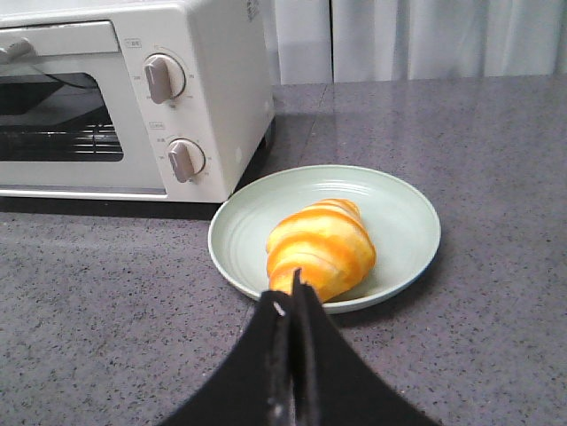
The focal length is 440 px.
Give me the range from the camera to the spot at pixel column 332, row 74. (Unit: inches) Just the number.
28.9

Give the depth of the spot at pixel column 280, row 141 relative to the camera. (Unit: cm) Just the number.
57.7

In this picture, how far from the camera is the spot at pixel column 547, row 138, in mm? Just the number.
510

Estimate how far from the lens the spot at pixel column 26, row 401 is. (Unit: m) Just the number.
0.290

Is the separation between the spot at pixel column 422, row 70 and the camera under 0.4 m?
No.

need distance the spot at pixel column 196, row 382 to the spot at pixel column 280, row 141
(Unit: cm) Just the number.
35.3

